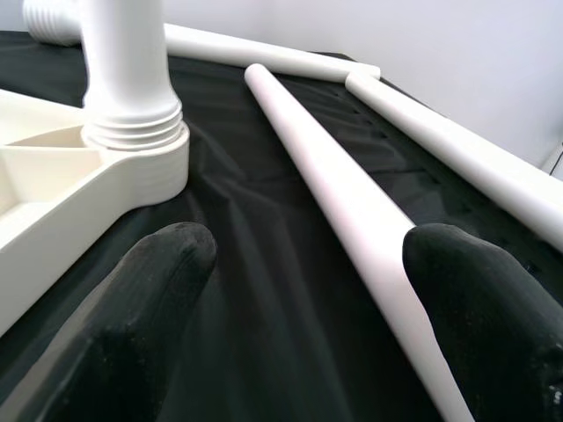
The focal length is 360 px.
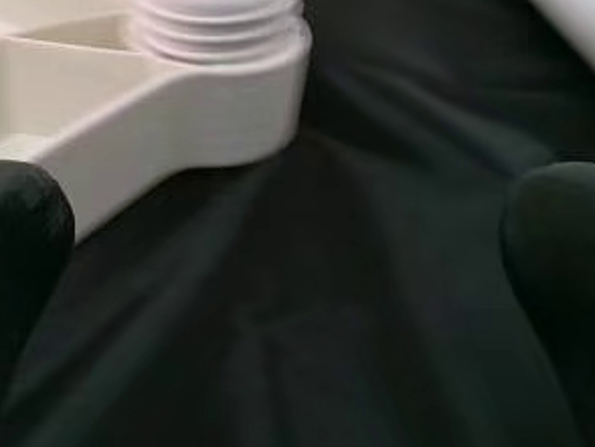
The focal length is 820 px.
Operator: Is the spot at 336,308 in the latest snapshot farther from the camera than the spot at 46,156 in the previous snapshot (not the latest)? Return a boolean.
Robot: True
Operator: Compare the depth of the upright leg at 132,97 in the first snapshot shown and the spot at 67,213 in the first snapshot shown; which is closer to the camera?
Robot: spot at 67,213 in the first snapshot shown
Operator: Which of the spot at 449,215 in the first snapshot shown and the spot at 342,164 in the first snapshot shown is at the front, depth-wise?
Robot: spot at 342,164 in the first snapshot shown
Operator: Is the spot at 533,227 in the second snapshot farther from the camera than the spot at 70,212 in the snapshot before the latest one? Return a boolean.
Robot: False
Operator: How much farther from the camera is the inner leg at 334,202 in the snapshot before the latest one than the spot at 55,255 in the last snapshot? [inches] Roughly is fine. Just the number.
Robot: 4
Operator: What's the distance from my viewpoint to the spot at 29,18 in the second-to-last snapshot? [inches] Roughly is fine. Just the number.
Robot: 16
